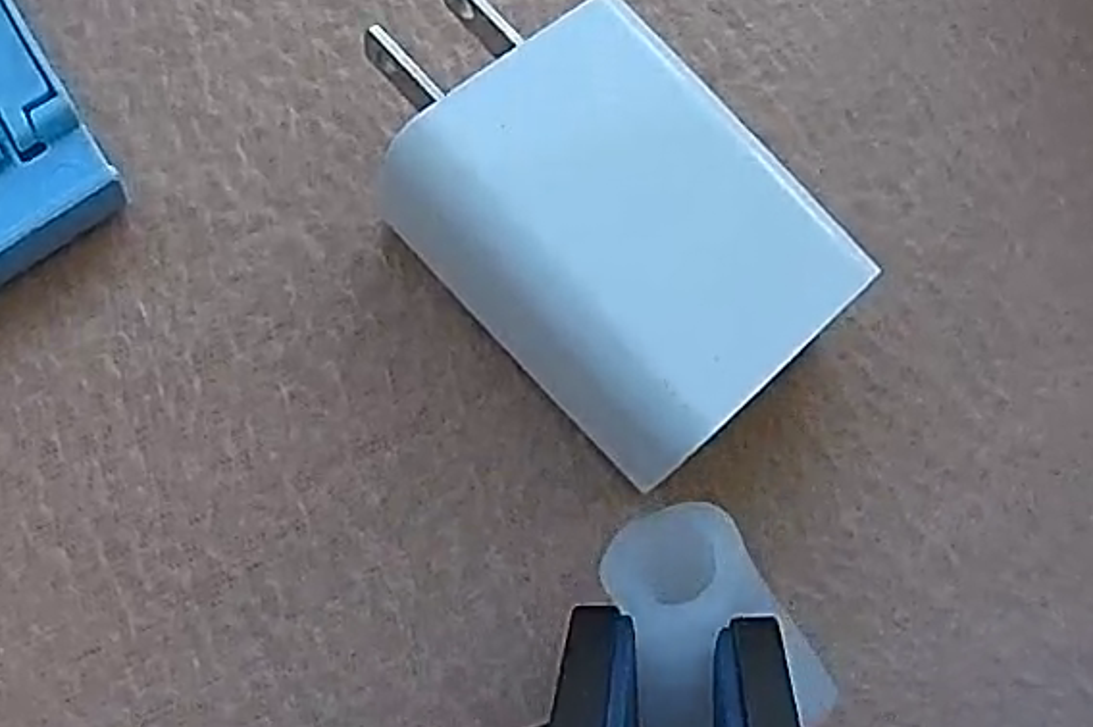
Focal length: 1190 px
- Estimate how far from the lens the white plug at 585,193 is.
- 12.4 centimeters from the camera.
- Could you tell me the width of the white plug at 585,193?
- I'd put it at 4.6 centimeters.
